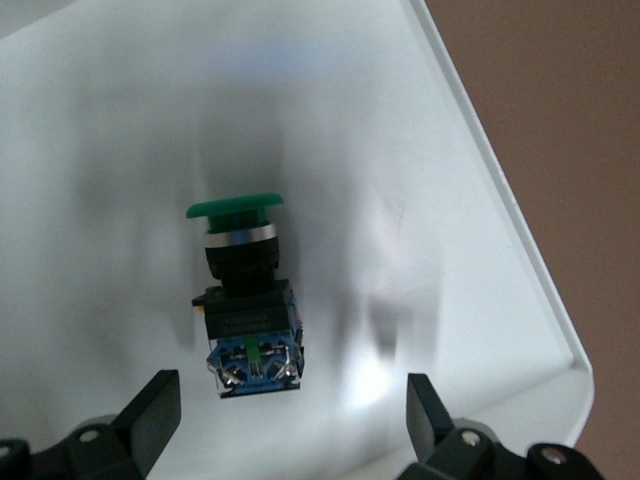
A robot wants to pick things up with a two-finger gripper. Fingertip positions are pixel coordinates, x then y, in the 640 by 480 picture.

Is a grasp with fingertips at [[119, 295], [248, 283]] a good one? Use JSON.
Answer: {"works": false, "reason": "finger_hits_object"}

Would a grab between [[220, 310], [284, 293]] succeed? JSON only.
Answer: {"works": false, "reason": "finger_hits_object"}

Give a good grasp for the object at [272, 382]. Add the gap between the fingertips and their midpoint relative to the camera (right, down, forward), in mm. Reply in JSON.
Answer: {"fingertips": [[184, 295], [314, 279]], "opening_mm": 62, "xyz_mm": [-35, 22, 183]}

